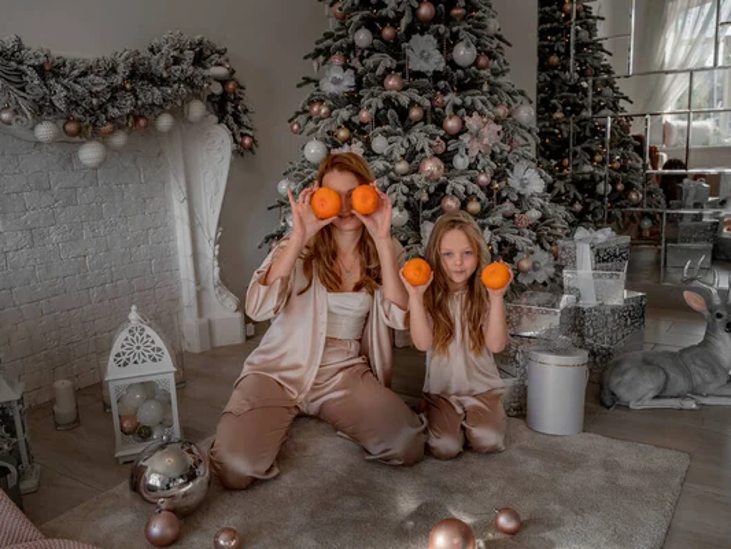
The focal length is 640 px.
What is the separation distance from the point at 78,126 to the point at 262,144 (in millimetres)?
1767

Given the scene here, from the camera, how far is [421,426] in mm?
2589

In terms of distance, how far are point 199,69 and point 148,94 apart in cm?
43

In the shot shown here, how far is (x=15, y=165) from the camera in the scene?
3.29 metres

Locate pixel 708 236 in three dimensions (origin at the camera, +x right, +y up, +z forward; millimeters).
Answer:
(2795, 307, 5165)

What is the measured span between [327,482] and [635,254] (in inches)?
159

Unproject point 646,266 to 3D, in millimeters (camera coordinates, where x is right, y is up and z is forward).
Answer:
(2388, 64, 5393)

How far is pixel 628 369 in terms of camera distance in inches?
122

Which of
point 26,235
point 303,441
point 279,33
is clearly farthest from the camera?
point 279,33

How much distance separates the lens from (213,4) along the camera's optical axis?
171 inches

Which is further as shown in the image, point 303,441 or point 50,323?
point 50,323

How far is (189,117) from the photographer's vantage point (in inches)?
155

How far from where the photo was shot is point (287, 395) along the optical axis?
2678 mm

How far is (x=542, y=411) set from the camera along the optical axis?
111 inches

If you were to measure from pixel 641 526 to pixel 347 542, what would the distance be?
0.97 metres

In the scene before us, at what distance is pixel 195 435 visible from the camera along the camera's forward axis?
2.95 m

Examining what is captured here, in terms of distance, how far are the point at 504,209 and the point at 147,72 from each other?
219 cm

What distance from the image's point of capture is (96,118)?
3299 mm

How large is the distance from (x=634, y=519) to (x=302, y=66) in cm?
419

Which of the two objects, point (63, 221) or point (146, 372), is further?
point (63, 221)

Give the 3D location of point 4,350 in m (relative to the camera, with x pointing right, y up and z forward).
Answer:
(-1.83, -0.39, 3.30)

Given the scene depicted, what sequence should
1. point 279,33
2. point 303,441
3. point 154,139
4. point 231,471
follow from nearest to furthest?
point 231,471
point 303,441
point 154,139
point 279,33

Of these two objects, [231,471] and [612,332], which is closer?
[231,471]
